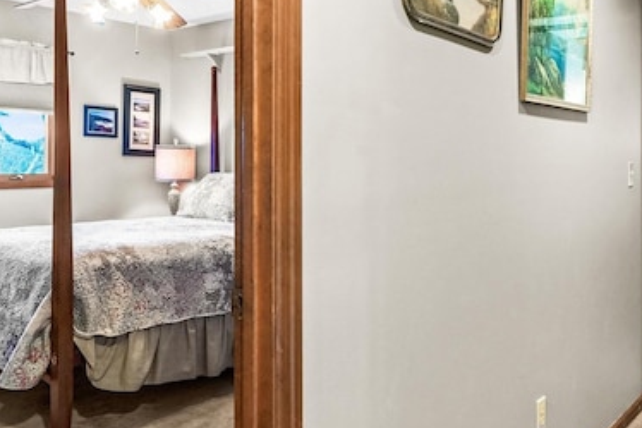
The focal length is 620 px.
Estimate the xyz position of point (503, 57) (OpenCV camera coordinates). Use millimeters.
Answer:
(553, -473, 1848)

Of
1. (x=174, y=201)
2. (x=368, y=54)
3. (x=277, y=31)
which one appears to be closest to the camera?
(x=277, y=31)

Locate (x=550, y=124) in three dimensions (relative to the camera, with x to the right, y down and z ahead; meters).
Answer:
(0.79, -0.31, 2.13)

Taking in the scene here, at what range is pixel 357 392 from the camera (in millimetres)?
1354

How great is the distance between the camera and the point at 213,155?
5376mm

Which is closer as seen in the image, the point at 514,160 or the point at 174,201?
the point at 514,160

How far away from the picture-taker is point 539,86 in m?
2.02

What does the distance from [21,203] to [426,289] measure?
167 inches

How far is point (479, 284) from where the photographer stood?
5.82 feet

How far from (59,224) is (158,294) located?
675mm

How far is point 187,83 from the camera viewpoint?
18.6ft

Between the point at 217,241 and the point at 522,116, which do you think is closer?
the point at 522,116

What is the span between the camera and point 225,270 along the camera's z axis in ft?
11.1

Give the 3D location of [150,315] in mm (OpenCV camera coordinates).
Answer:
(-827, 486, 3041)

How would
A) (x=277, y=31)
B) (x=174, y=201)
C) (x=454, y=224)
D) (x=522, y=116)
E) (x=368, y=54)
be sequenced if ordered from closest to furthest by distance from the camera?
(x=277, y=31)
(x=368, y=54)
(x=454, y=224)
(x=522, y=116)
(x=174, y=201)

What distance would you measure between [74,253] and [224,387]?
110 centimetres

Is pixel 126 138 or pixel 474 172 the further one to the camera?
pixel 126 138

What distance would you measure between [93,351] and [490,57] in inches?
86.2

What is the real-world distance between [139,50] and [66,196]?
10.6 ft

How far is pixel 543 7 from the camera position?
2027 millimetres

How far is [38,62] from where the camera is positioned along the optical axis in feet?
15.8

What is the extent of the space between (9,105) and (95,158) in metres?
0.79

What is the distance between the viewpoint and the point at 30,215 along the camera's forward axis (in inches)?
194
